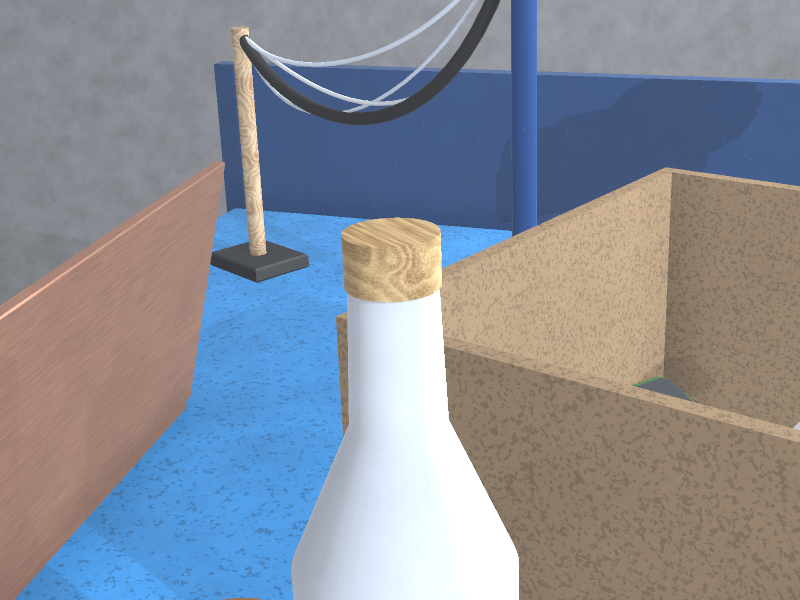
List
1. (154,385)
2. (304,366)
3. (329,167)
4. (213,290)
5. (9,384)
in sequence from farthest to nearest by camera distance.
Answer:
(329,167)
(213,290)
(304,366)
(154,385)
(9,384)

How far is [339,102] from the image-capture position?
1.405 meters

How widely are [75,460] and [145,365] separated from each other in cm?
10.2

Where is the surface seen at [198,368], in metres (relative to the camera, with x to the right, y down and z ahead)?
(-0.172, 0.058, 1.044)

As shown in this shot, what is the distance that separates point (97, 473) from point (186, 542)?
0.262 ft

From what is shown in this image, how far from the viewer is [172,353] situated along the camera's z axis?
89.6 cm

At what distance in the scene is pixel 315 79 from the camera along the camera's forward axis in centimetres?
140.6

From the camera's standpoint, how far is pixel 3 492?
26.34 inches

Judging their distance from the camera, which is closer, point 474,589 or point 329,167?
point 474,589

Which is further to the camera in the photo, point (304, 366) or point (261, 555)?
point (304, 366)

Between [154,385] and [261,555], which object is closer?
[261,555]

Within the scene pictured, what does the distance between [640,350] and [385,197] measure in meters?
0.712

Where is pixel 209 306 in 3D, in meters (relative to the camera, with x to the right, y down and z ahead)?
(-0.185, 0.006, 1.186)

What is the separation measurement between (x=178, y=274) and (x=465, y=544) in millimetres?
519

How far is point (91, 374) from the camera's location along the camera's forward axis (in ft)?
2.458

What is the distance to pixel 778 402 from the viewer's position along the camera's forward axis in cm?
73.3

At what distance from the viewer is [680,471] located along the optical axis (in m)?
0.438

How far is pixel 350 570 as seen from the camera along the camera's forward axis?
37.8cm

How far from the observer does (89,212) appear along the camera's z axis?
129.74 inches

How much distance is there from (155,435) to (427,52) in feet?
8.009

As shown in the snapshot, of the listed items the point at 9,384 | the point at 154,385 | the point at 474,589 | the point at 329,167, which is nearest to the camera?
the point at 474,589

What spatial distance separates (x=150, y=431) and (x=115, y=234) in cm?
21.3

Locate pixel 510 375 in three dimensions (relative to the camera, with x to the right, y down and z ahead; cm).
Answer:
(4.3, 2.9, 47.6)
